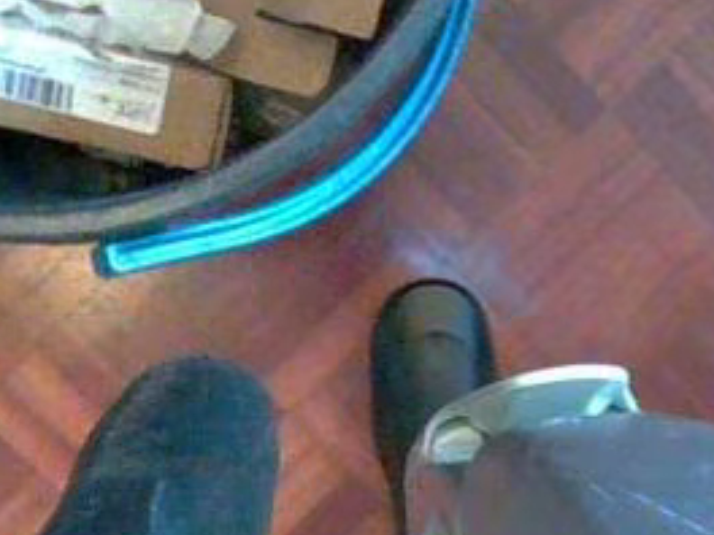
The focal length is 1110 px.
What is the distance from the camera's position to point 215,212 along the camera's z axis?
14.35 inches

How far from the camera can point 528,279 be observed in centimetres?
62.1

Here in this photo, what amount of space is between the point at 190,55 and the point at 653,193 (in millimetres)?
290

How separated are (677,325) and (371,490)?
20.1 centimetres

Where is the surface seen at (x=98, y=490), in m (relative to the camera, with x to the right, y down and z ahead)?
(-0.018, 0.015, 0.074)

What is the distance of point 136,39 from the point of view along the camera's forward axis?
18.14 inches

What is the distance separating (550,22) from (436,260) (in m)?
0.148

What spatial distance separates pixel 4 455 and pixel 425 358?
249mm

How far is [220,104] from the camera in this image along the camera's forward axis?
0.455m

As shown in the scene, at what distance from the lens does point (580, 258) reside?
620mm

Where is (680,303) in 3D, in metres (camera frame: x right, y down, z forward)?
(0.186, 0.021, 0.621)

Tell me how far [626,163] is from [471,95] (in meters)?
0.096

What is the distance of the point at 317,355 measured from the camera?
622mm

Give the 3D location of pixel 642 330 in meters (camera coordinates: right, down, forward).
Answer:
(0.164, 0.037, 0.621)

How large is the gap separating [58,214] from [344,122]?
0.092 meters

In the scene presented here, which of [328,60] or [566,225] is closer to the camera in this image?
[328,60]

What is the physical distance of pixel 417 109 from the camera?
0.412 m

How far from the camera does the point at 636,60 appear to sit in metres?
0.618

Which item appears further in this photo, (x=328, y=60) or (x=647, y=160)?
(x=647, y=160)

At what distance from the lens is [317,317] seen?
62.2cm
